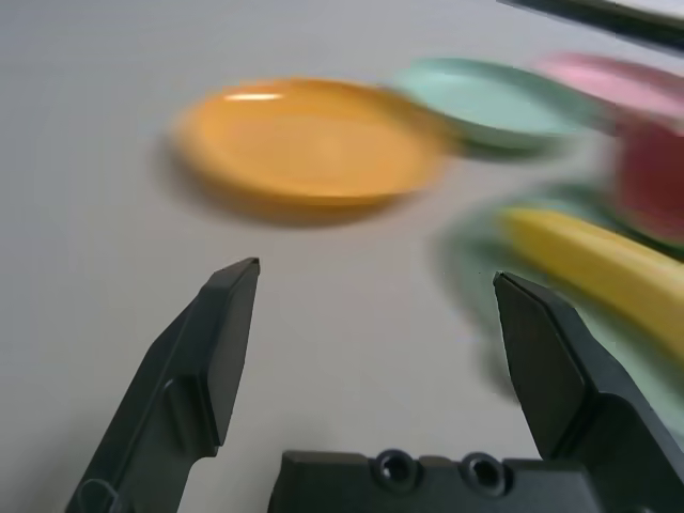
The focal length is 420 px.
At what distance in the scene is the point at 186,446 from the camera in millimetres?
84

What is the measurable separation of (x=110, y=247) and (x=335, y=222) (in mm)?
135

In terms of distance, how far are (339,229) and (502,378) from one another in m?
0.129

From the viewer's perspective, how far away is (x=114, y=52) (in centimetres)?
46.3

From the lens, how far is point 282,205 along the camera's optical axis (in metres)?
0.283

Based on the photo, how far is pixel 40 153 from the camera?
0.314 meters

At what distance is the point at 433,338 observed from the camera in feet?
0.693

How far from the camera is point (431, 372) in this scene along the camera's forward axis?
0.197 metres

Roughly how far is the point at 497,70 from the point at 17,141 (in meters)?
0.458

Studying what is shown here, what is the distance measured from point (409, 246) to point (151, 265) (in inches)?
5.96

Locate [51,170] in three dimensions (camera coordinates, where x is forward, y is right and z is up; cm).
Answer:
(29.9, -20.6, 6.3)

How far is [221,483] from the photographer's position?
158 mm

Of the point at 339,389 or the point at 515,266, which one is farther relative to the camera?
the point at 515,266

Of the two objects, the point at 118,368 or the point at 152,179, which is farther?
the point at 152,179

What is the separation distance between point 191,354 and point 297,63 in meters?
0.451

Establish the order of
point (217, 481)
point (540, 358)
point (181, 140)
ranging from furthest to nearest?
point (181, 140)
point (217, 481)
point (540, 358)

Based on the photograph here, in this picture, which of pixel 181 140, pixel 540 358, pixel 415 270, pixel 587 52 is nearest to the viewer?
pixel 540 358

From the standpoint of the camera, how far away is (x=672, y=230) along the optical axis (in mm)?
250

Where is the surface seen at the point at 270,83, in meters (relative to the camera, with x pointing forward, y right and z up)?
(0.374, -0.062, 0.155)

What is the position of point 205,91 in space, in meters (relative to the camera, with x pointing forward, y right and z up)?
(0.405, -0.130, 0.161)

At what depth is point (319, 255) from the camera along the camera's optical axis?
251mm

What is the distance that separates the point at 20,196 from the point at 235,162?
0.140 metres
